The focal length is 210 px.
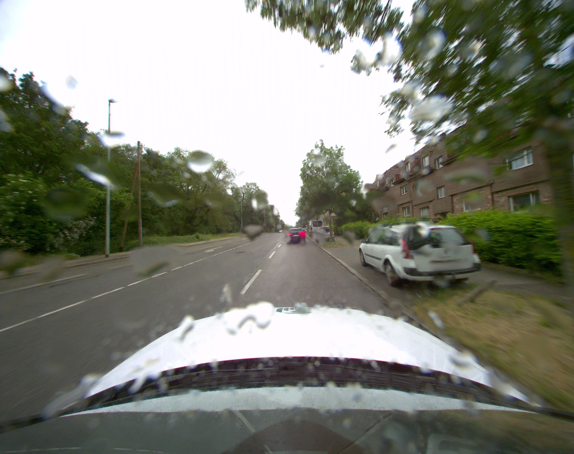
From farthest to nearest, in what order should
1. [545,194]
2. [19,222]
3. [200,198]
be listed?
1. [200,198]
2. [19,222]
3. [545,194]

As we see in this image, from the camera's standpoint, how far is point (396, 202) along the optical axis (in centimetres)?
2910

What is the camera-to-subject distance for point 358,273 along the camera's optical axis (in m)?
6.92

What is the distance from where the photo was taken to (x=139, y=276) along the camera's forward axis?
7.01 metres

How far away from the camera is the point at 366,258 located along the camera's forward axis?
24.9 ft

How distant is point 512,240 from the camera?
585 centimetres

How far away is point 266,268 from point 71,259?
42.7 feet

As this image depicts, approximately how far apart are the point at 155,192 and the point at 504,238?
30062 millimetres

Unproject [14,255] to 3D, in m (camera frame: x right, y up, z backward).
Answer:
(-13.68, -1.44, -10.64)

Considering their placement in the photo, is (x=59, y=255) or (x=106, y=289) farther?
(x=59, y=255)

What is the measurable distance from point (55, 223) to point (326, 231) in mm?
18275

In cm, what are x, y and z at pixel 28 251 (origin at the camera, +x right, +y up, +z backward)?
(-1405, -134, -1147)

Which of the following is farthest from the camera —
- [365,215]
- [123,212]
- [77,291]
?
[365,215]

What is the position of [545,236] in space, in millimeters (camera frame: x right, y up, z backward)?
(6063, -251, -5126)

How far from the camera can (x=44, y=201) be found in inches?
433

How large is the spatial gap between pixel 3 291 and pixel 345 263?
10.6 m

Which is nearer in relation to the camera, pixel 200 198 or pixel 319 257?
pixel 319 257

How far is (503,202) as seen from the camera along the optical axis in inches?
561

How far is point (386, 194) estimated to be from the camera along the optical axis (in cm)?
3150

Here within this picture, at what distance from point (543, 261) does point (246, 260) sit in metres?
9.83

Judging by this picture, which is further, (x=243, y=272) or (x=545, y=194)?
(x=243, y=272)

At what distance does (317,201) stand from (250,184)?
65.0 meters

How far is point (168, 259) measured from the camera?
11.2 m
